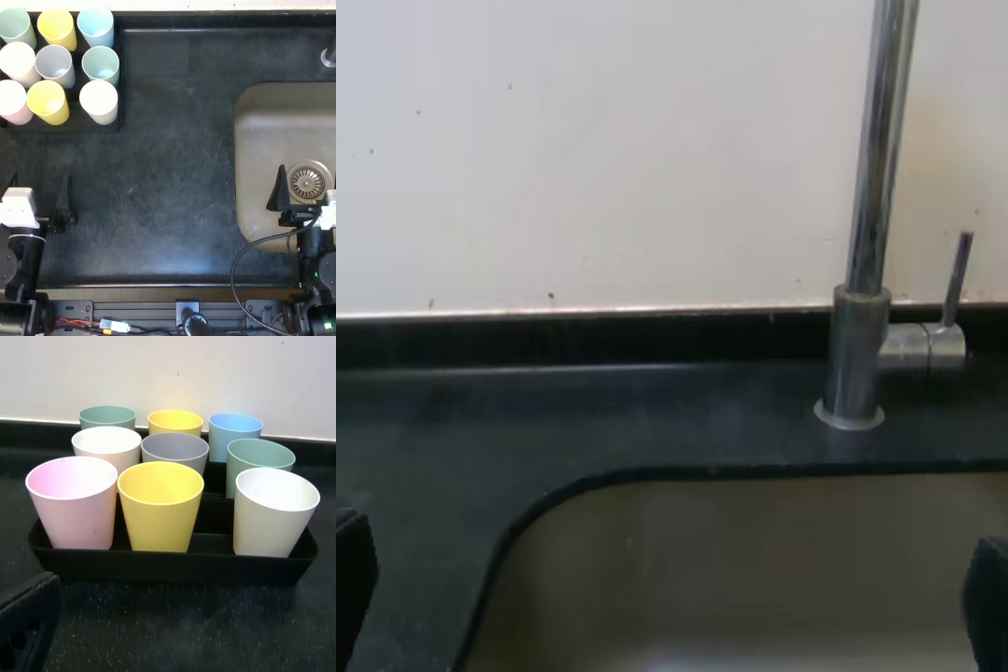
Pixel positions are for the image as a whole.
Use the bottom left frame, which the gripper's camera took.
**Question:** How wide is the white cup at [274, 511], for grasping purposes? [m] Round it.
**Answer:** It's about 0.06m across.

**Question:** How wide is the yellow cup at [161, 506], for grasping purposes? [m] Round it.
**Answer:** It's about 0.06m across.

**Question:** How wide is the pink cup at [72, 503], for grasping purposes? [m] Round it.
**Answer:** It's about 0.07m across.

**Question:** Please compute the straight-line distance between the white cup at [274, 511] and the black tray at [176, 565]. [m] Round it.
**Answer:** It's about 0.10m.

**Question:** Where along the depth axis is the black tray at [176, 565], counting from the camera? [m] Round it.
**Answer:** The black tray at [176, 565] sits about 0.27m away.

